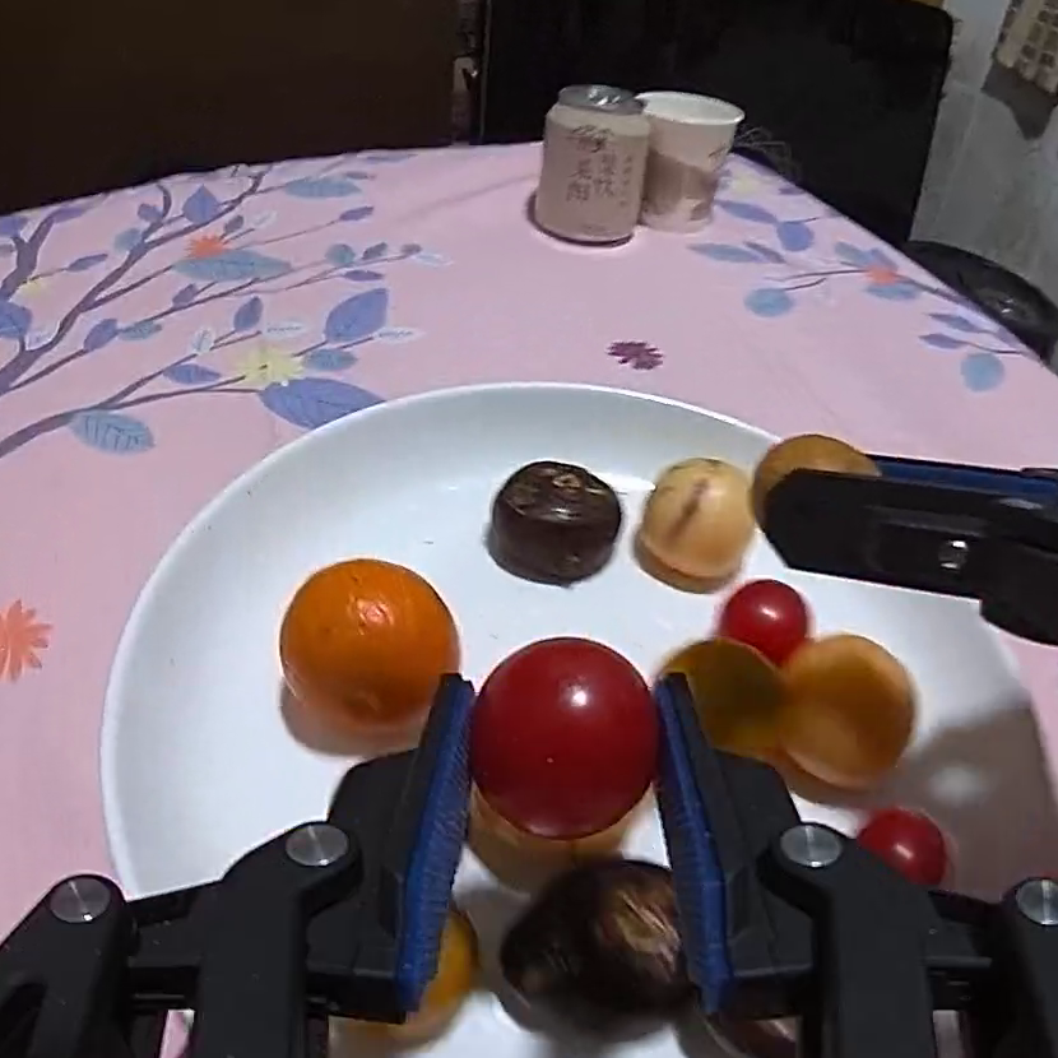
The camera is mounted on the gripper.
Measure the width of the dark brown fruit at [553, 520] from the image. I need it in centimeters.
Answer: 4.2
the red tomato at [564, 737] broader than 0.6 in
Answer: yes
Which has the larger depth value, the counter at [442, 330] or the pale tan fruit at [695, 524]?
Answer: counter
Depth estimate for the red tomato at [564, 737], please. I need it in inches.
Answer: 4.1
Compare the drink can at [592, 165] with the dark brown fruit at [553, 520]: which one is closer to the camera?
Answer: dark brown fruit
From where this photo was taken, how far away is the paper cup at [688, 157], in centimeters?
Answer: 46.1
